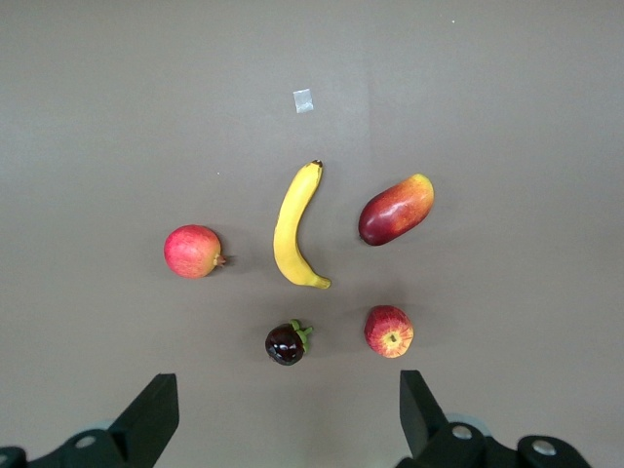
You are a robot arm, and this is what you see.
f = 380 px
How much further from the camera does the surface at <141, 310> appear to be than the surface at <515, 66>?
Answer:
Roughly 95 millimeters.
Which is the more faraway one, the surface at <174, 442> or the surface at <370, 212>?
Answer:
The surface at <174, 442>.
For the log: distance between the surface at <515, 66> and the surface at <370, 212>?
Answer:
Roughly 281 millimeters.
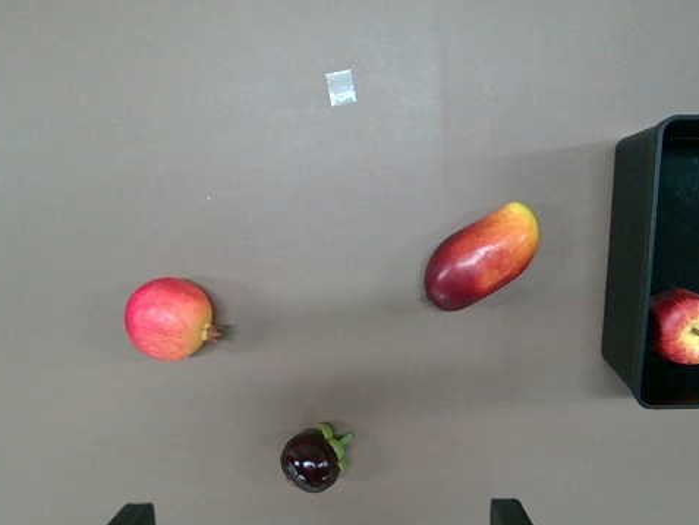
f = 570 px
For the log: distance between the surface at <535, 87> and the surface at <315, 137>?
Answer:
Roughly 208 millimeters.
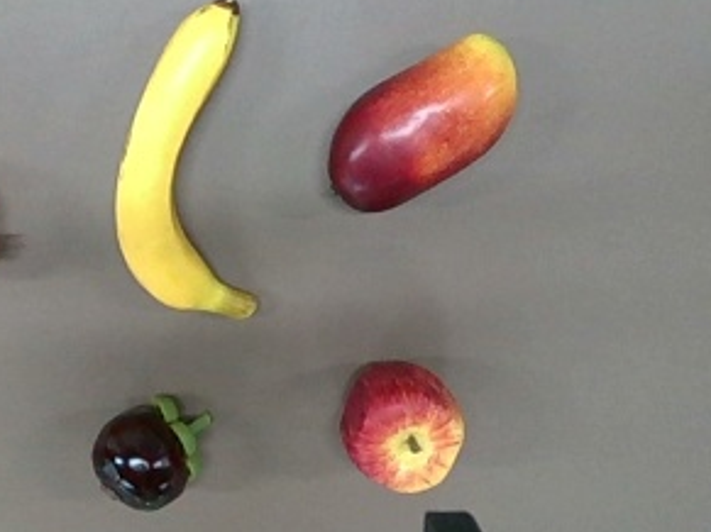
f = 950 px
For the log: distance between the surface at <499, 403> and the surface at <252, 62>?
Answer:
Roughly 262 millimeters.
